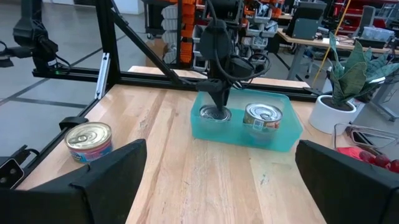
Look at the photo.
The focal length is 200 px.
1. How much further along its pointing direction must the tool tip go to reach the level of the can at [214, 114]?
351 mm.
